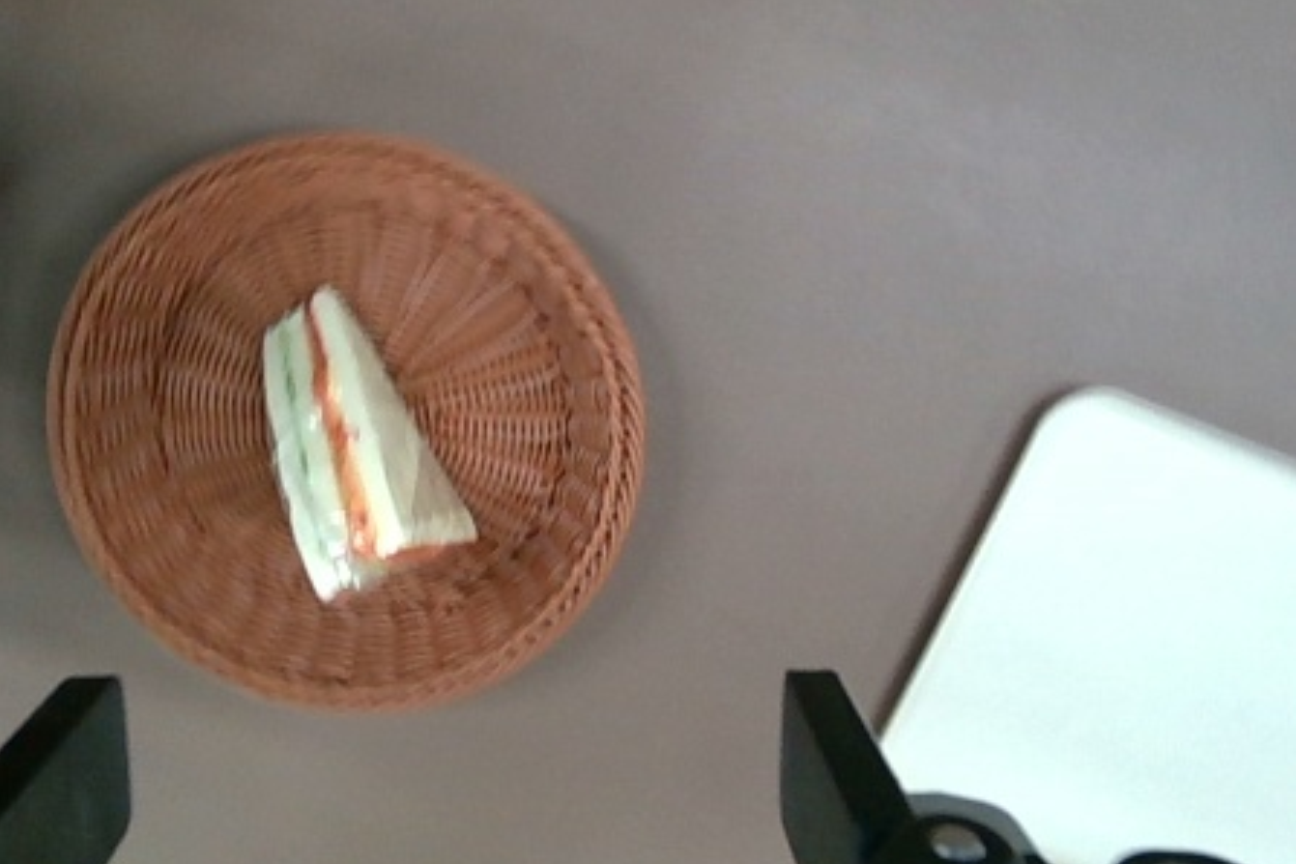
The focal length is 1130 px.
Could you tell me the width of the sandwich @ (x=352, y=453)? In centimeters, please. Something like 6.9 centimeters.
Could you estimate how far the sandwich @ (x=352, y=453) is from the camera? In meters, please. 0.508 meters, roughly.
